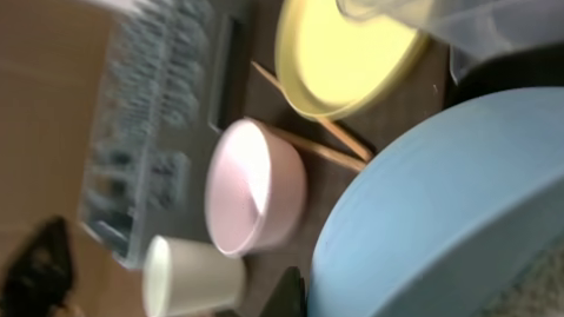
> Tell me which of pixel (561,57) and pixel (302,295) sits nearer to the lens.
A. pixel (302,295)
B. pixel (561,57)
A
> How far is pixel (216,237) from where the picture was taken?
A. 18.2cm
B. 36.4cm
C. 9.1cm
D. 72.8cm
B
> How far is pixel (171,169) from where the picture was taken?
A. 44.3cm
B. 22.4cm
A
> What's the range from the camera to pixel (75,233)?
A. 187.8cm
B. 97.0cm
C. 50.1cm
B
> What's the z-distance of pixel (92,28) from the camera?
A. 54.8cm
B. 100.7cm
B
